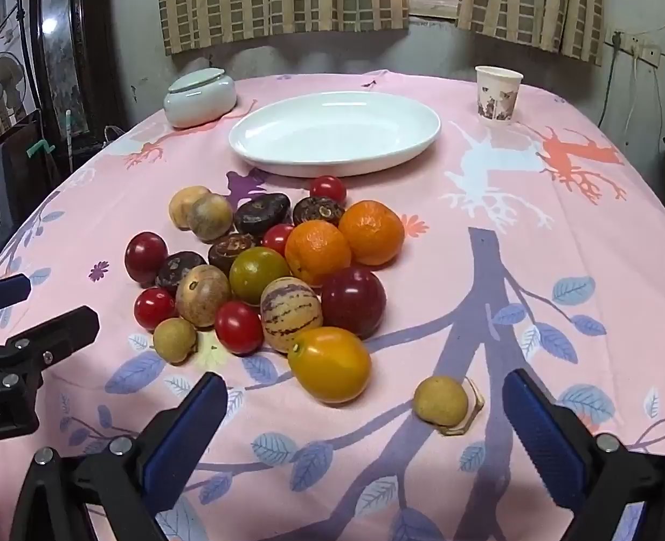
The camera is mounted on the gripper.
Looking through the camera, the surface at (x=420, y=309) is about 20.8 centimeters away.
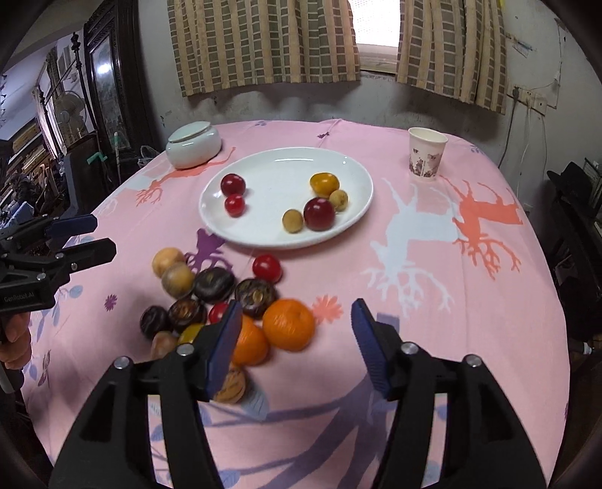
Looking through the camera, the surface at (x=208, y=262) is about 27.6 centimeters away.
